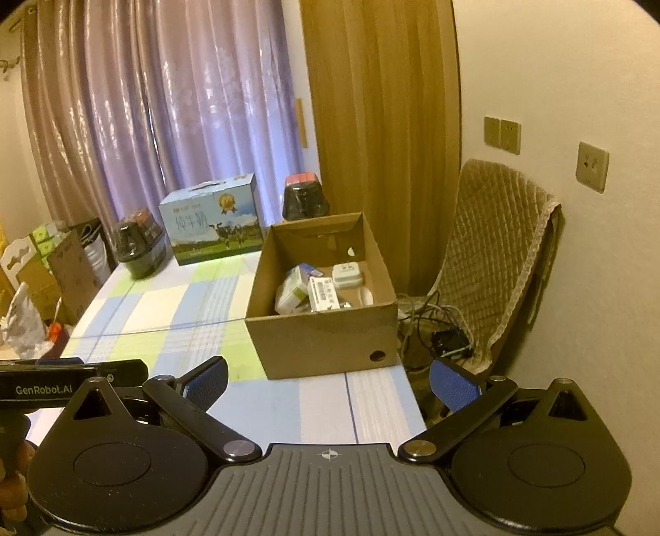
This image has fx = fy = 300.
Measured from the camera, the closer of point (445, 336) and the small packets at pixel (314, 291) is the small packets at pixel (314, 291).
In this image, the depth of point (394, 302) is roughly 417 millimeters.
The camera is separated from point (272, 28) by 1226 millimeters.
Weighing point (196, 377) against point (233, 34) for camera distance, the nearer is point (196, 377).
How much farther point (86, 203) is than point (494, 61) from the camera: 933 millimeters.
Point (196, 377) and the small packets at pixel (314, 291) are 423 millimeters apart.
